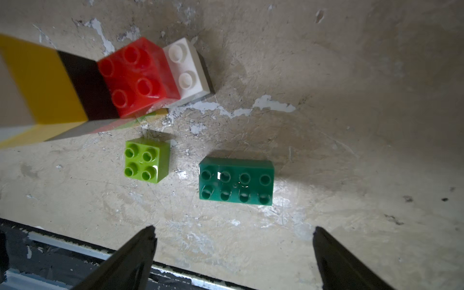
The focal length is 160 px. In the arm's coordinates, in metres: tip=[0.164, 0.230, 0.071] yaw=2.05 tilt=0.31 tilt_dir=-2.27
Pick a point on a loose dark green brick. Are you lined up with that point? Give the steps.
Loose dark green brick: at (236, 181)
Going straight down, the gripper lands at: (238, 199)
Gap right in the picture ≈ -0.002 m
Gap up in the picture ≈ 0.013 m
Picture right, in the arm's axes = (cos(yaw), sin(yaw)) = (cos(2.05), sin(2.05)) = (-0.461, 0.887)
Picture up, in the arm's axes = (-sin(yaw), cos(yaw)) = (-0.887, -0.461)
Move = gap right · picture right + gap up · picture up = -0.002 · (-0.461, 0.887) + 0.013 · (-0.887, -0.461) = (-0.011, -0.008) m
Goal = tip + move = (0.164, 0.230) + (-0.011, -0.008) = (0.153, 0.222) m
Distance to move = √((-0.011)² + (-0.008)²) = 0.014 m
Lined up (within 0.02 m)? 0.014 < 0.02, so yes
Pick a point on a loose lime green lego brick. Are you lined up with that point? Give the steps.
Loose lime green lego brick: at (146, 161)
Going straight down, the gripper lands at: (238, 199)
Gap right in the picture ≈ -0.078 m
Gap up in the picture ≈ 0.028 m
Picture right, in the arm's axes = (cos(yaw), sin(yaw)) = (cos(2.05), sin(2.05)) = (-0.461, 0.887)
Picture up, in the arm's axes = (-sin(yaw), cos(yaw)) = (-0.887, -0.461)
Move = gap right · picture right + gap up · picture up = -0.078 · (-0.461, 0.887) + 0.028 · (-0.887, -0.461) = (0.011, -0.082) m
Goal = tip + move = (0.164, 0.230) + (0.011, -0.082) = (0.175, 0.148) m
Distance to move = √(0.011² + (-0.082)²) = 0.083 m
Lined up (within 0.02 m)? 0.083 ≥ 0.02, so no
